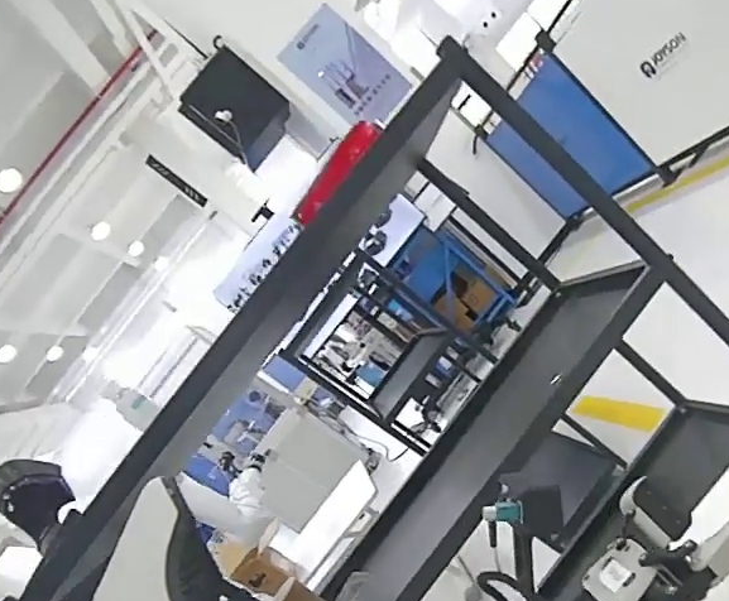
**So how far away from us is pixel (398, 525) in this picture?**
approx. 93.0 cm

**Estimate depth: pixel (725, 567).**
approx. 31.6 cm

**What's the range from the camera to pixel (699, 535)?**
approx. 51.0 cm

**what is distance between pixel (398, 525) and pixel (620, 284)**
approx. 50.1 cm

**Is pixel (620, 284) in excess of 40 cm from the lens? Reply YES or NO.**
YES

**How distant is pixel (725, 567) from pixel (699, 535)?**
approx. 22.7 cm

